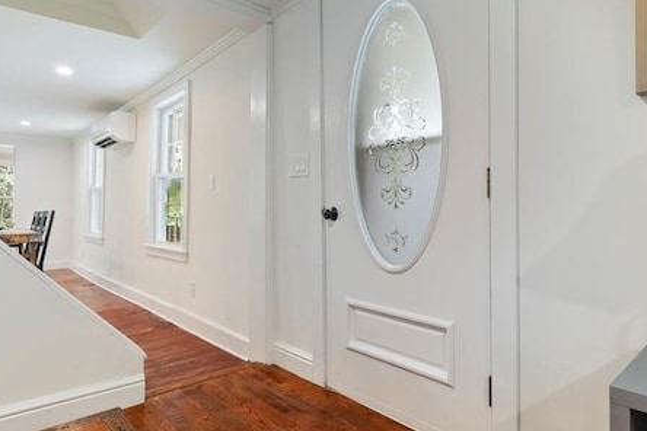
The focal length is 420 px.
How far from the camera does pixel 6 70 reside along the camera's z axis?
12.7 ft

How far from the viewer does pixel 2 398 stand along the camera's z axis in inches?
73.3

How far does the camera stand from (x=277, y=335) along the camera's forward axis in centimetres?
271

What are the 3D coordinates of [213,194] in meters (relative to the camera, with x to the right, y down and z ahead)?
(-0.86, -0.17, 3.31)

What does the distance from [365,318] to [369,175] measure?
715mm

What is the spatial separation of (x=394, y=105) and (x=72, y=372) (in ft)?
6.48

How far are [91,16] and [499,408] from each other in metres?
3.40

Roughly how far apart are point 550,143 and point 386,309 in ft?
3.34

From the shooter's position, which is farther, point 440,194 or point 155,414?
point 155,414

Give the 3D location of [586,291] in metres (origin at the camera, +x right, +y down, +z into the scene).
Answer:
(0.85, 0.25, 1.33)

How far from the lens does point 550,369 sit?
1.42m

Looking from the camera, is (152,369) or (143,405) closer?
(143,405)

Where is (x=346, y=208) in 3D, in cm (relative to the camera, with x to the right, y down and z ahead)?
(12, -4, 218)

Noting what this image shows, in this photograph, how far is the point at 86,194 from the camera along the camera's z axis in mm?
6513

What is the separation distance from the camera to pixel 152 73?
3880mm

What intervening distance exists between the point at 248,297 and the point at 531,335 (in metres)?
1.90

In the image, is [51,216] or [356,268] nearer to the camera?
[356,268]

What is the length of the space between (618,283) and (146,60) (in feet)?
12.0

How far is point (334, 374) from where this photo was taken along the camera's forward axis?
2.29m

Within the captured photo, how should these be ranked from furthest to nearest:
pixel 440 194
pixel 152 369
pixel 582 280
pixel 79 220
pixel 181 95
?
pixel 79 220 > pixel 181 95 > pixel 152 369 > pixel 440 194 > pixel 582 280

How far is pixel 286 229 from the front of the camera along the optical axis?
263cm

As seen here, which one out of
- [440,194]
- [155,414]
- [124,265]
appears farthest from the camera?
[124,265]

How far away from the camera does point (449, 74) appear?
1691 millimetres
